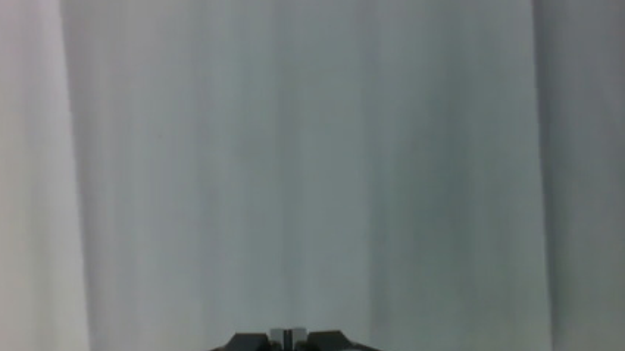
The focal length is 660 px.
The distance between the lens and the point at column 127, row 115 is 314 millimetres.
The distance between the lens and the point at column 65, row 197 is 317 millimetres.
The distance between the lens and the point at column 137, row 80 is 313 millimetres.
